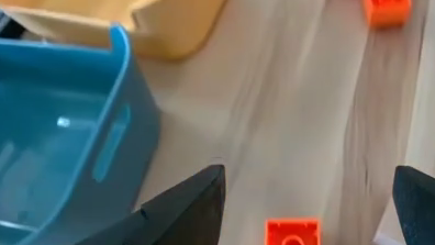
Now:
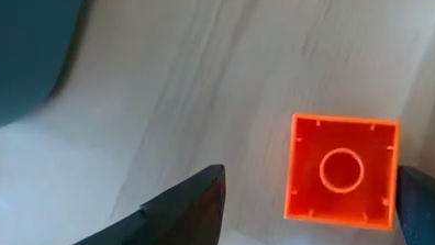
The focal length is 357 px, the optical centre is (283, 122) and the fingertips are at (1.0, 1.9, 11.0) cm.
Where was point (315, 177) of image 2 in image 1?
out of view
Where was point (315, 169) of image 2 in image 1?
out of view
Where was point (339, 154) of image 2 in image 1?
[290, 240]
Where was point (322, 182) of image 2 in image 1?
out of view
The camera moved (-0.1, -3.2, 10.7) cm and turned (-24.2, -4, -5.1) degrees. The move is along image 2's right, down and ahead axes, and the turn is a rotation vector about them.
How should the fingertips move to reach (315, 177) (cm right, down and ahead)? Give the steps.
In image 1: out of view, so can't triangulate
Depth ≈ 12.0 cm
Right of the camera = (x − centre x) × depth ÷ focal length = (315 − 283) × 12.0 ÷ 357 = 1.1 cm
Down from the camera = (y − centre y) × depth ÷ focal length = (177 − 122) × 12.0 ÷ 357 = 1.8 cm
From the fingertips = (right, down, depth) − fingertips = (1.1, 1.8, 12.0) − (1.0, 1.9, 11.0) = (0.1, -0.1, 1.0) cm
Is that point where the fingertips would close? maybe
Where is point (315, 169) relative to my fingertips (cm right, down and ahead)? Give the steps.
In image 1: out of view, so can't triangulate
Depth ≈ 12.0 cm
Right of the camera = (x − centre x) × depth ÷ focal length = (315 − 283) × 12.0 ÷ 357 = 1.1 cm
Down from the camera = (y − centre y) × depth ÷ focal length = (169 − 122) × 12.0 ÷ 357 = 1.6 cm
From the fingertips = (right, down, depth) − fingertips = (1.1, 1.6, 12.0) − (1.0, 1.9, 11.0) = (0.1, -0.3, 1.0) cm
Is that point where the fingertips would close? maybe
